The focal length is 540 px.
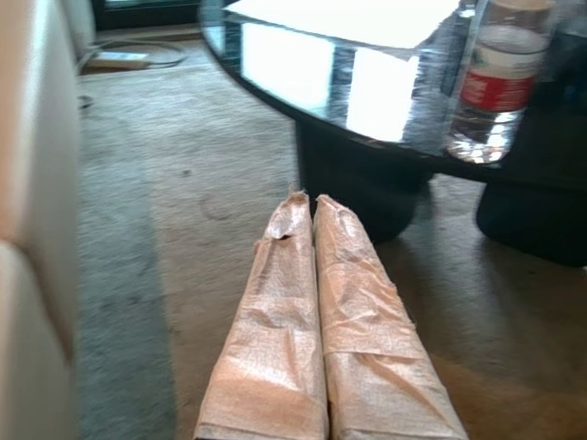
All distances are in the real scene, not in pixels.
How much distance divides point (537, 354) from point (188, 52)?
4.549 feet

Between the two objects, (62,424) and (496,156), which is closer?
(62,424)

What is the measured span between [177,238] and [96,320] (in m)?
0.242

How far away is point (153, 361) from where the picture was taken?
0.862 meters

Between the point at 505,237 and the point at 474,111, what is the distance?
662mm

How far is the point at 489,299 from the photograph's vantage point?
100.8 cm

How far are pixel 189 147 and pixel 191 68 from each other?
1.506 feet

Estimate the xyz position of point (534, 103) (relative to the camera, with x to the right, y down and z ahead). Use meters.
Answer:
(0.291, -0.140, 0.671)

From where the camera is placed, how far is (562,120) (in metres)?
0.638

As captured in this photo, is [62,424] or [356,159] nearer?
[62,424]

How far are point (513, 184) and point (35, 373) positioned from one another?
1.596 feet

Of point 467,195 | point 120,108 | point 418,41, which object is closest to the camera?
point 418,41

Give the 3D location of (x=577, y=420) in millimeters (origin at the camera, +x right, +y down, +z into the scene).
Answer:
(434, 309, 828)

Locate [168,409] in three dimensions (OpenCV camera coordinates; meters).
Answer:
(-0.195, 0.293, 0.801)

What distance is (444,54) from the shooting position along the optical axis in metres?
0.751

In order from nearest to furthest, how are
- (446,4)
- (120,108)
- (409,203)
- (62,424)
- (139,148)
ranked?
(62,424), (446,4), (409,203), (139,148), (120,108)

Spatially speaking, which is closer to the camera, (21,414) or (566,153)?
(21,414)

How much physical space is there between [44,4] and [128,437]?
2.406ft

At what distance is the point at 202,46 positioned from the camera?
5.924 ft

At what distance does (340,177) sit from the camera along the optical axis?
0.919 meters

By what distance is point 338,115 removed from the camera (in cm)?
62.5

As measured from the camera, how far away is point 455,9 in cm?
88.3

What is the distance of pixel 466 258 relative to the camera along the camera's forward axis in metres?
1.086
